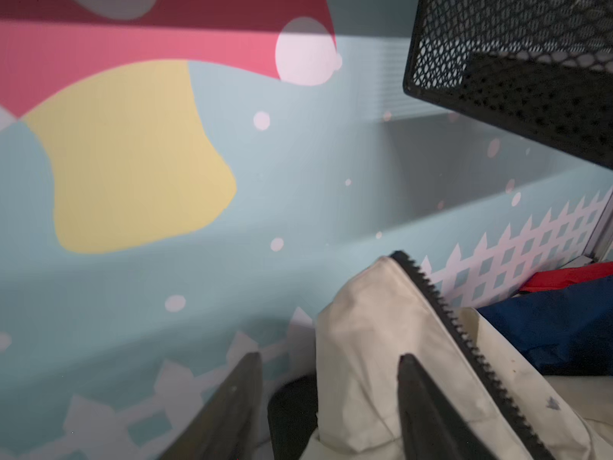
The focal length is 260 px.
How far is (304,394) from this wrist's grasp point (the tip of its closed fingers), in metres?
0.230

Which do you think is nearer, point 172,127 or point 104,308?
point 172,127

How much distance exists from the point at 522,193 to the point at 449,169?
188 millimetres

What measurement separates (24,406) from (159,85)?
0.229 m

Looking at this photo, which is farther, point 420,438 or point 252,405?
point 252,405

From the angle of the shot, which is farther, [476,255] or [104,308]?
[476,255]

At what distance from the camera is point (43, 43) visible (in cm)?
13.3

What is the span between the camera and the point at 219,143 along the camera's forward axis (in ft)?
0.598

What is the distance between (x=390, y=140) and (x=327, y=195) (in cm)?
7.8

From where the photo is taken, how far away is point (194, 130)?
0.173m

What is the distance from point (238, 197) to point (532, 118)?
185 mm

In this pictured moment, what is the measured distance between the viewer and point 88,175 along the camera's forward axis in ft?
0.529

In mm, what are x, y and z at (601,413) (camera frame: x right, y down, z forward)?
(266, 155, 213)

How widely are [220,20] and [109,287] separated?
0.179m

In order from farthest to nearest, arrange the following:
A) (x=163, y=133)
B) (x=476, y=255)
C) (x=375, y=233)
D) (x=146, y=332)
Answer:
(x=476, y=255), (x=375, y=233), (x=146, y=332), (x=163, y=133)

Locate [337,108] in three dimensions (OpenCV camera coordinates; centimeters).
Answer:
(2.6, -9.2, 20.5)

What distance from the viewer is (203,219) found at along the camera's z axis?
19.9 cm

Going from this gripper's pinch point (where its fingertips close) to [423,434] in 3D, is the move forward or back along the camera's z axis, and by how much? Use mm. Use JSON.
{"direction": "back", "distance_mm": 23}

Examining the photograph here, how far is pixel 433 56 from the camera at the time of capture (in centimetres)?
15.4

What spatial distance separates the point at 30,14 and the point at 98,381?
0.734 feet

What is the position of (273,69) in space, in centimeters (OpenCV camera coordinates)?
(-2.2, -10.3, 17.6)

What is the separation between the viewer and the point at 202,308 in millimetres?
228

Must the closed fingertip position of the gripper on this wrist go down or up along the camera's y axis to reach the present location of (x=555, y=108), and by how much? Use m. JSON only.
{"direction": "up", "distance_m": 0.100}

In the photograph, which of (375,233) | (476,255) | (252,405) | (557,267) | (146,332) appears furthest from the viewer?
(557,267)

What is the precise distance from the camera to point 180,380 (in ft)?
0.812

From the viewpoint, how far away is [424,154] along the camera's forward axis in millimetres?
260

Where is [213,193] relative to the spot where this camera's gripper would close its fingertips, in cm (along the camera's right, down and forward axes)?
(-7.5, -7.4, 9.8)
